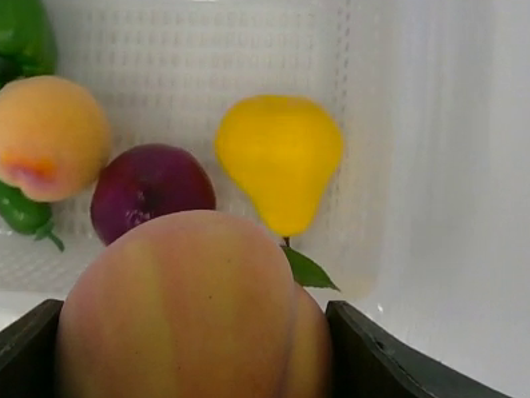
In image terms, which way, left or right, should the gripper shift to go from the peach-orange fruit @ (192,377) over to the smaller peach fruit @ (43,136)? left
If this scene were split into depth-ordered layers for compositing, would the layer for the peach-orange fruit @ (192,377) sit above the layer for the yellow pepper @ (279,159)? yes
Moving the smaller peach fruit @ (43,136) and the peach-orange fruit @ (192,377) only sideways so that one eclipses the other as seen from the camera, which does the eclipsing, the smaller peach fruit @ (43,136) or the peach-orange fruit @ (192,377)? the peach-orange fruit
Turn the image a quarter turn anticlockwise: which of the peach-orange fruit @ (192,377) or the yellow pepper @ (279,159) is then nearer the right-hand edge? the peach-orange fruit
